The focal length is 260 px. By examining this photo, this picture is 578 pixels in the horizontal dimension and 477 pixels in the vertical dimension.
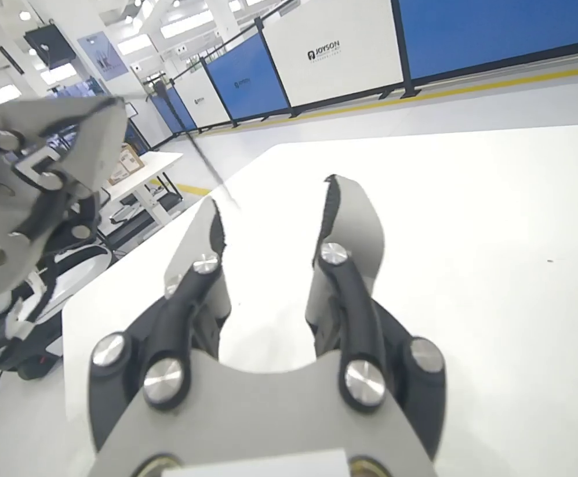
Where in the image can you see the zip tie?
(199, 153)

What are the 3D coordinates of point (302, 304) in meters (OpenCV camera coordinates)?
(0.014, 0.066, 0.287)

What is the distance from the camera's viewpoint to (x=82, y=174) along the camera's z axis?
123 mm

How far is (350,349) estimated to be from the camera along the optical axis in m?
0.066

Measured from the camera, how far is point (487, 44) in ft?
4.518

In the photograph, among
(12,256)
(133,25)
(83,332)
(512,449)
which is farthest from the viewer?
(133,25)

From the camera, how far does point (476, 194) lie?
0.283 metres

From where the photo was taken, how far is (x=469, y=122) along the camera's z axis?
1.373 metres

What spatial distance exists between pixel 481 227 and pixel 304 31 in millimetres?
2397

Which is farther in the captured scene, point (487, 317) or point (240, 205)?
point (240, 205)

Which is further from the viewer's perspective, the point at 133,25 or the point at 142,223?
the point at 133,25

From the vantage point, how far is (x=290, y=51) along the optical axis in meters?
2.111

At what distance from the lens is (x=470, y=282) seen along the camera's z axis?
0.229 meters

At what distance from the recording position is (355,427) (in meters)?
0.058

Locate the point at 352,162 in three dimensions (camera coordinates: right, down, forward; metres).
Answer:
(0.108, -0.132, 0.427)

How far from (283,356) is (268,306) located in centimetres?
5.9

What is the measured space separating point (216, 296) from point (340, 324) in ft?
0.126

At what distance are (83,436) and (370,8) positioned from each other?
2.329 m
